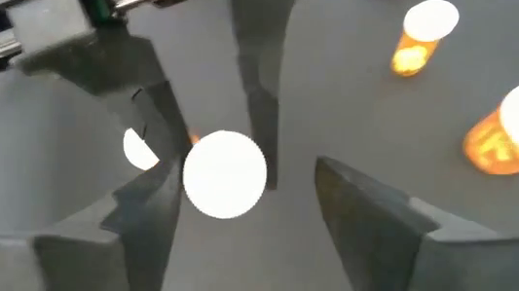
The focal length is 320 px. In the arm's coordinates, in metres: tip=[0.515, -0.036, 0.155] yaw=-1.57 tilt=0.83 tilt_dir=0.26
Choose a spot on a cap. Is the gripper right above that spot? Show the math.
Cap: pixel (226, 174)
Where the gripper would land: (248, 174)
Error right in the picture: about -0.005 m
Error up in the picture: about -0.002 m
Picture right, in the arm's axes = (cos(yaw), sin(yaw)) = (cos(-1.57), sin(-1.57)) = (0.001, -1.000)
Picture up, in the arm's axes = (-sin(yaw), cos(yaw)) = (1.000, 0.001)
Move = error right * picture right + error up * picture up = -0.005 * (0.001, -1.000) + (-0.002) * (1.000, 0.001) = (-0.002, 0.005) m
Target = tip + move = (0.515, -0.036) + (-0.002, 0.005) = (0.513, -0.031) m
Length of the move = sqrt((-0.002)^2 + 0.005^2) = 0.005 m
Lined up (within 0.02 m)? 0.005 < 0.02, so yes
